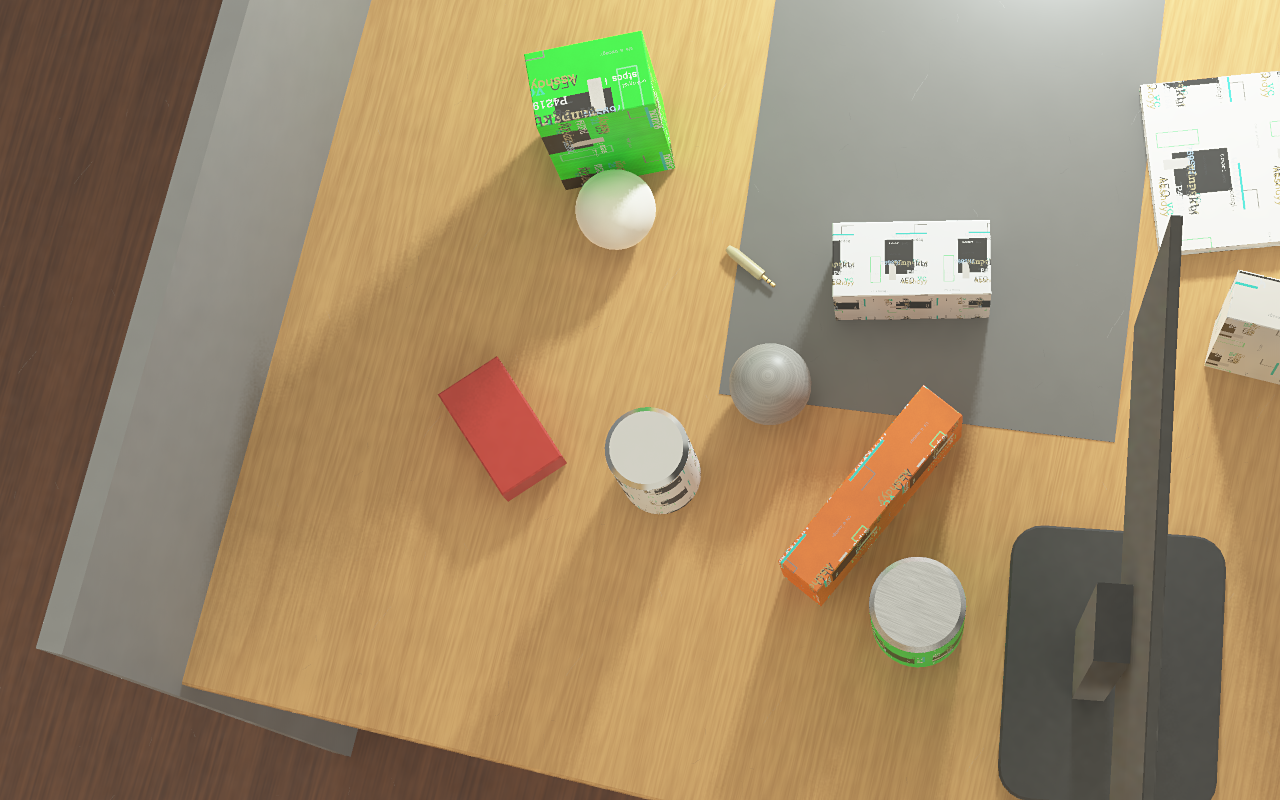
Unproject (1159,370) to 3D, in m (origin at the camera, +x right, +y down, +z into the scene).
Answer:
(0.343, -0.019, 1.732)

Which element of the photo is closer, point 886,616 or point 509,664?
point 886,616

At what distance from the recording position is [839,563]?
6.692 ft

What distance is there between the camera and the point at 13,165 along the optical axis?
2995 millimetres

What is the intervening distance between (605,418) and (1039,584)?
38.0 centimetres

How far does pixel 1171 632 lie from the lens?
2078 millimetres

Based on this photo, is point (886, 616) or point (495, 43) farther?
point (495, 43)

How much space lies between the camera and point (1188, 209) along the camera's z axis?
7.025 ft

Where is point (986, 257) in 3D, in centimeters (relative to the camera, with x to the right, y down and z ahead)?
(27.5, -11.3, 208.4)

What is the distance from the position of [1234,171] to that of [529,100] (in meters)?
0.59

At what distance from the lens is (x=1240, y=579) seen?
209.0cm

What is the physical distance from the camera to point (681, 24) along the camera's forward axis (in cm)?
223.8

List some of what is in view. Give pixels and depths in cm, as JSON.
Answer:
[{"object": "box", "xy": [872, 495], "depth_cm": 204.8}, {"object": "can", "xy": [653, 460], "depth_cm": 203.6}]

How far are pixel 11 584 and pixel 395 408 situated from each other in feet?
2.87

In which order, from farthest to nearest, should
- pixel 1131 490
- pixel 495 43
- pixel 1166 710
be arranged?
pixel 495 43 → pixel 1166 710 → pixel 1131 490

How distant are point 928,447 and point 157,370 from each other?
59.6 cm

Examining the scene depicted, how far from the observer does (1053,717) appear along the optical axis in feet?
6.80

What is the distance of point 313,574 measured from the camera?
2.17 metres
